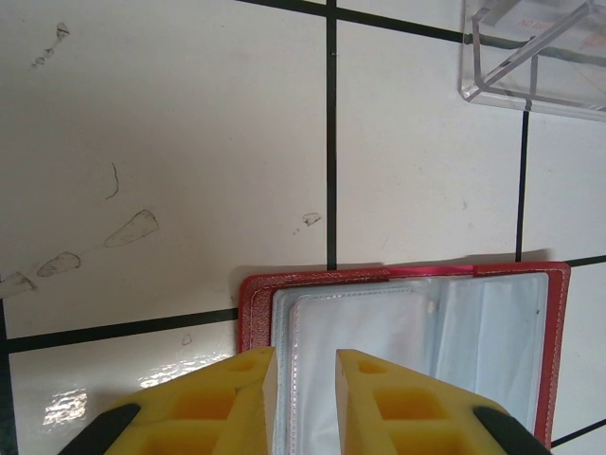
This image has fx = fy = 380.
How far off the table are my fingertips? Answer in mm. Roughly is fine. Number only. 37
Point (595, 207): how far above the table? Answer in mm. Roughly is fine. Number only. 0
